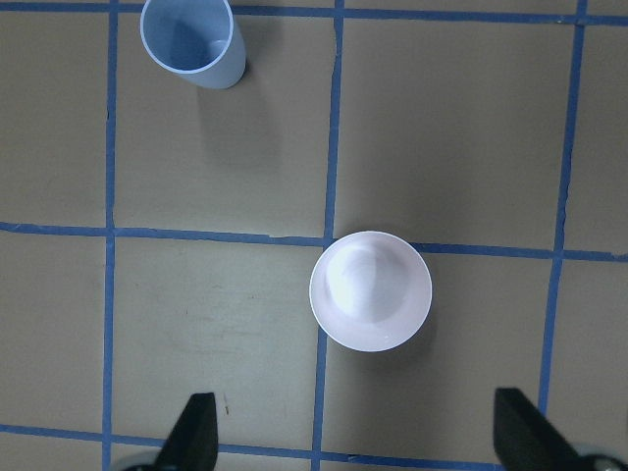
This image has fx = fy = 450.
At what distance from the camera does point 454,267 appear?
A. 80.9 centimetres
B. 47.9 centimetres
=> B.
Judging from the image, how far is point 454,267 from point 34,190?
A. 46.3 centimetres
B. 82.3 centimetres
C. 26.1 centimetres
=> A.
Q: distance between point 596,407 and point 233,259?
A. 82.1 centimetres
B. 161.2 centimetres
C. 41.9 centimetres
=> C.
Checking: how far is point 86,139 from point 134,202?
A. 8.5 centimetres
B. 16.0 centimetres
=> A.
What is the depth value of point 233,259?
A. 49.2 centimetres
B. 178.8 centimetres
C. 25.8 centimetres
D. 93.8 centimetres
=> A.
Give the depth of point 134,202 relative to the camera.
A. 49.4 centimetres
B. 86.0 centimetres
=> A.
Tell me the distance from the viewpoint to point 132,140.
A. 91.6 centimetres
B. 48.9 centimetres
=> B.
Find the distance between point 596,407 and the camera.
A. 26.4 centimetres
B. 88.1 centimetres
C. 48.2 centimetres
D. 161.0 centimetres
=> C.
